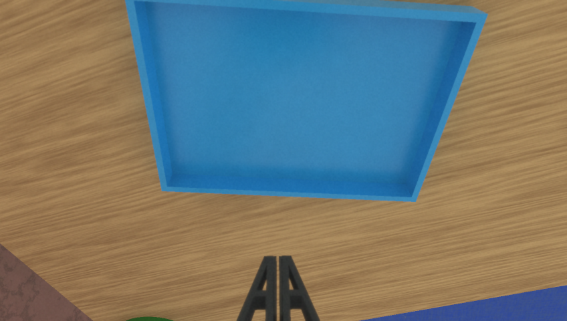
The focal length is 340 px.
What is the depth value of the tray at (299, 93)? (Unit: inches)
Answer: 8.3 in.
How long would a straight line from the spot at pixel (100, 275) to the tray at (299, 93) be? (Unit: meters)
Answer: 0.259 m.
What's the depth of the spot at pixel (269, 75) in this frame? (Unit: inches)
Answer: 8.1 in.
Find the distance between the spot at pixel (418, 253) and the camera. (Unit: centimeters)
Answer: 30.5 cm.
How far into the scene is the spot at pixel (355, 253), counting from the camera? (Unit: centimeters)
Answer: 30.4 cm.
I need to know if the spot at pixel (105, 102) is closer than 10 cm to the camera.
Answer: No.
